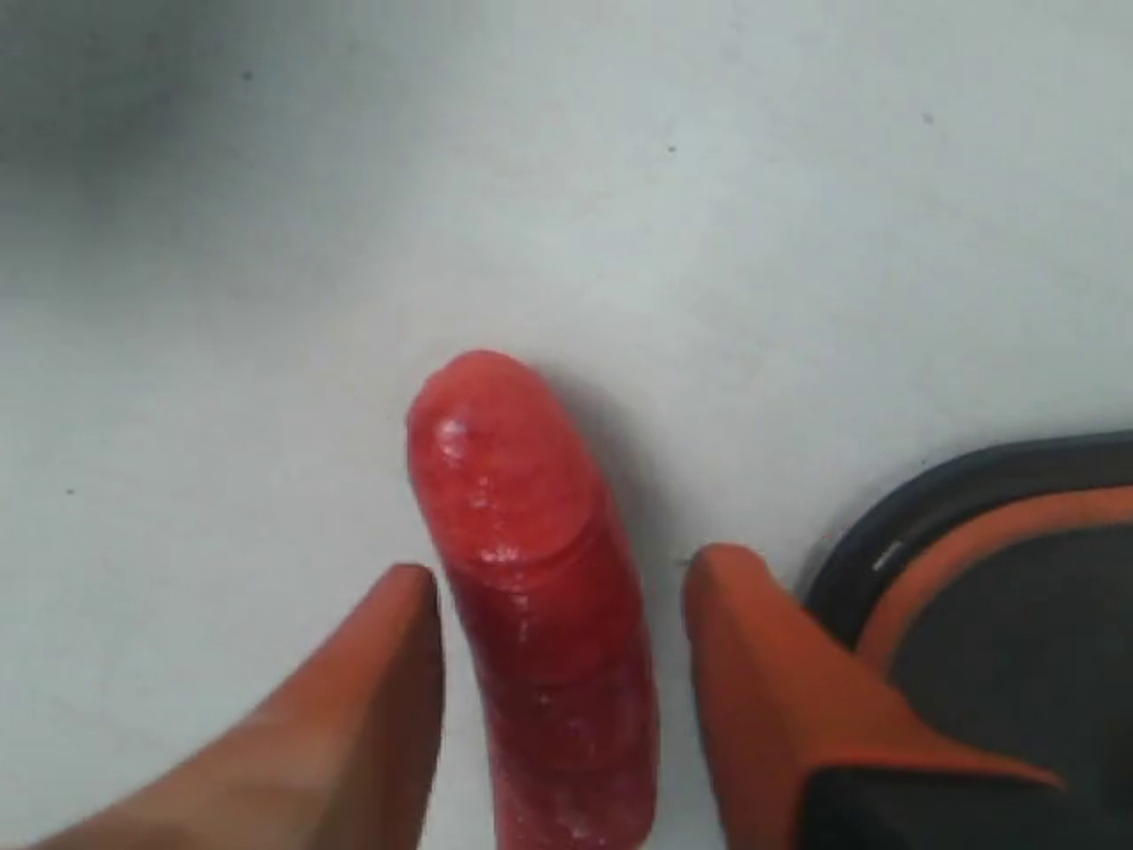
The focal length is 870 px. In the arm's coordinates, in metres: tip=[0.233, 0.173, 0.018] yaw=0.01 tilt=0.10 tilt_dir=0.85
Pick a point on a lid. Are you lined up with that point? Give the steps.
Lid: at (1009, 654)
Going straight down, the gripper lands at: (575, 628)
Gap right in the image ≈ 0.086 m
Gap up in the image ≈ -0.027 m
Image right, in the arm's axes = (cos(yaw), sin(yaw)) = (cos(0.01), sin(0.01)) = (1.000, 0.010)
Image up, in the arm's axes = (-sin(yaw), cos(yaw)) = (-0.010, 1.000)
Move = gap right × image right + gap up × image up = 0.086 × (1.000, 0.010) + (-0.027) × (-0.010, 1.000) = (0.086, -0.026) m
New position = tip + move = (0.233, 0.173) + (0.086, -0.026) = (0.319, 0.147) m
Length of the move = √(0.086² + (-0.026)²) = 0.090 m
Lined up (within 0.02 m)? 0.090 ≥ 0.02, so no
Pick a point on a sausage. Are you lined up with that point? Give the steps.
Sausage: at (505, 480)
Going straight down, the gripper lands at: (575, 628)
Gap right in the image ≈ -0.010 m
Gap up in the image ≈ 0.021 m
Image right, in the arm's axes = (cos(yaw), sin(yaw)) = (cos(0.01), sin(0.01)) = (1.000, 0.010)
Image up, in the arm's axes = (-sin(yaw), cos(yaw)) = (-0.010, 1.000)
Move = gap right × image right + gap up × image up = -0.010 × (1.000, 0.010) + 0.021 × (-0.010, 1.000) = (-0.010, 0.021) m
New position = tip + move = (0.233, 0.173) + (-0.010, 0.021) = (0.223, 0.194) m
Length of the move = √((-0.010)² + 0.021²) = 0.023 m
Lined up (within 0.02 m)? 0.023 ≥ 0.02, so no
